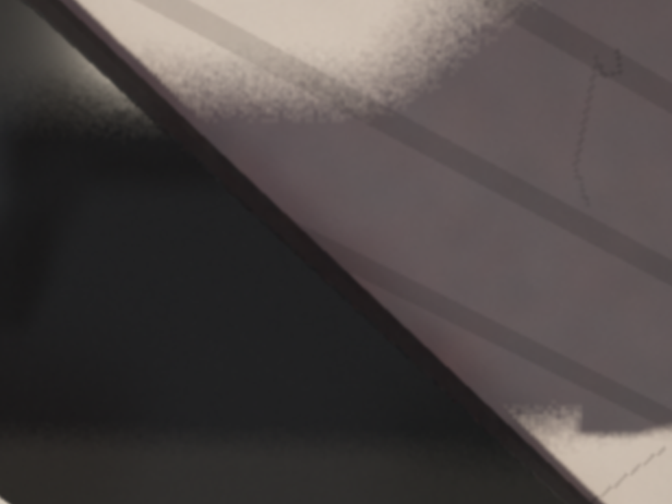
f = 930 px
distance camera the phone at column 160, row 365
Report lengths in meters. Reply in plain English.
The phone at column 160, row 365 appears at a camera distance of 0.16 meters.
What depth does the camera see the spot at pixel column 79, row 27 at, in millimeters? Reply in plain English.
In this image, the depth of the spot at pixel column 79, row 27 is roughly 135 millimeters.
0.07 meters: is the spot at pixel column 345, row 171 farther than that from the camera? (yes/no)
Yes
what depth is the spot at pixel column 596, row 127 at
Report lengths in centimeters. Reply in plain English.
From the viewpoint of this photo, the spot at pixel column 596, row 127 is 15 centimeters away.
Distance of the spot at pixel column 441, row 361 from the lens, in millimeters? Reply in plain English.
The spot at pixel column 441, row 361 sits 170 millimeters from the camera.
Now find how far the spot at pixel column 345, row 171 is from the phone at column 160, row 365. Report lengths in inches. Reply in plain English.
distance from the phone at column 160, row 365 to the spot at pixel column 345, row 171 is roughly 2 inches
